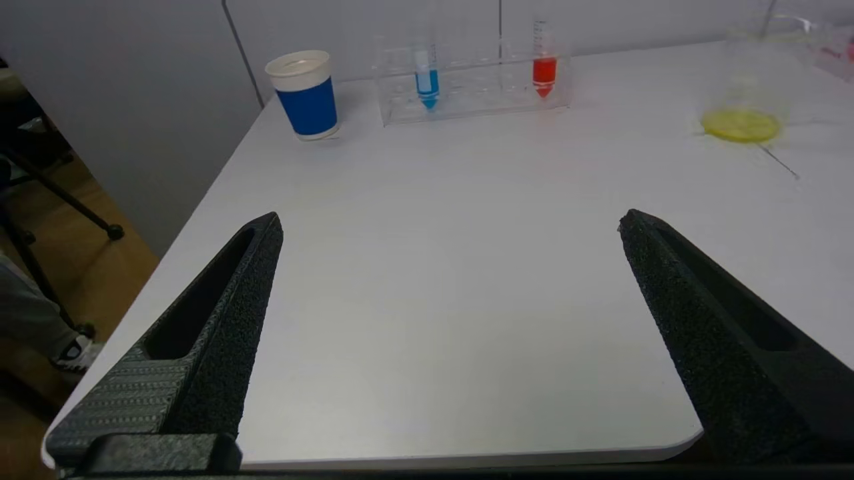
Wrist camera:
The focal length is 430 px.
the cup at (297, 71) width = 67 millimetres
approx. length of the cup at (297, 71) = 114 millimetres
